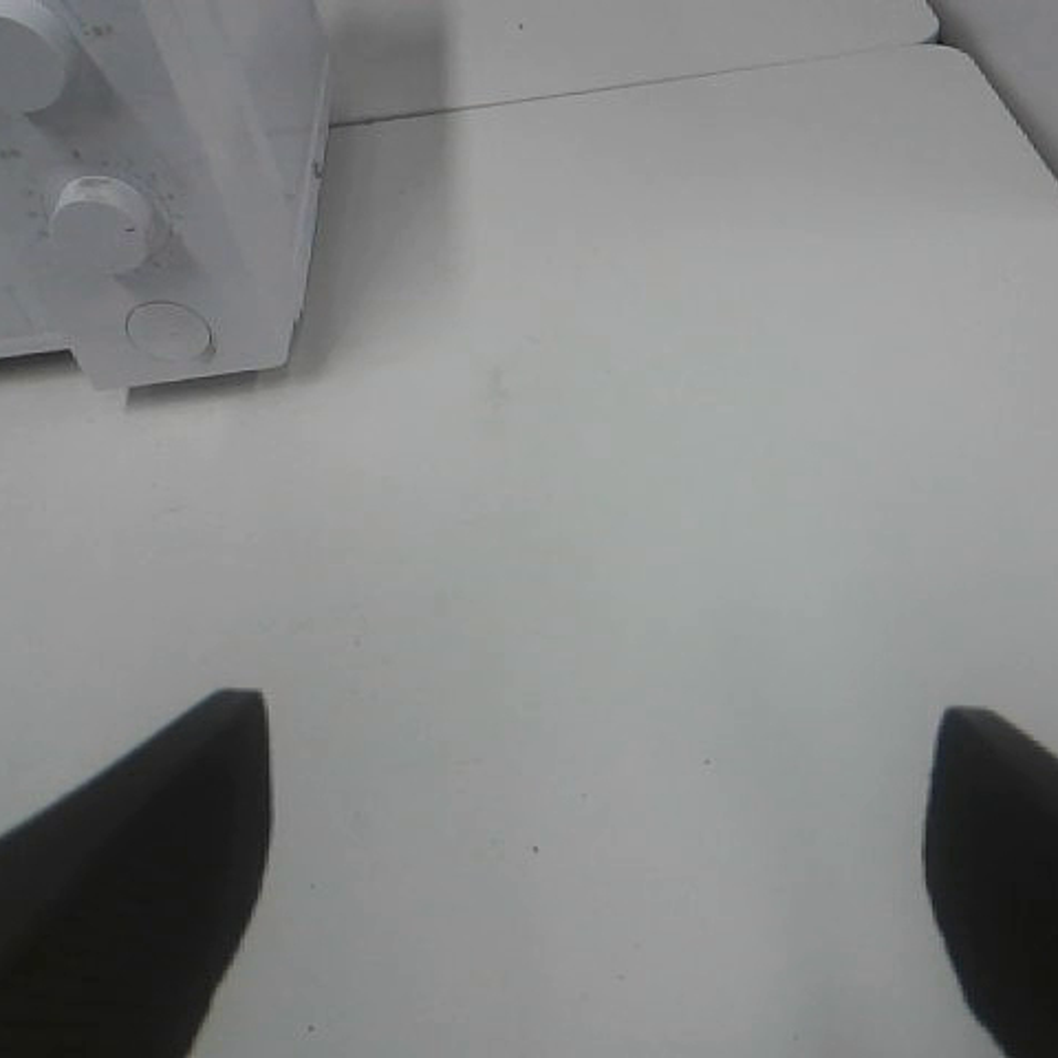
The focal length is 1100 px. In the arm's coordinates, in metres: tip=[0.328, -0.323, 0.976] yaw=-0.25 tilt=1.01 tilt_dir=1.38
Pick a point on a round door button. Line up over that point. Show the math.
Round door button: at (16, 49)
Going straight down, the gripper lands: below the picture
Gap right in the picture ≈ -0.211 m
Gap up in the picture ≈ 0.308 m
Picture right, in the arm's axes = (cos(yaw), sin(yaw)) = (cos(-0.25), sin(-0.25)) = (0.969, -0.247)
Picture up, in the arm's axes = (-sin(yaw), cos(yaw)) = (0.247, 0.969)
Move = gap right × picture right + gap up × picture up = -0.211 × (0.969, -0.247) + 0.308 × (0.247, 0.969) = (-0.128, 0.351) m
Target = tip + move = (0.328, -0.323) + (-0.128, 0.351) = (0.200, 0.028) m
Distance to move = √((-0.128)² + 0.351²) = 0.374 m
Already lined up (within 0.02 m)? 0.374 ≥ 0.02, so no
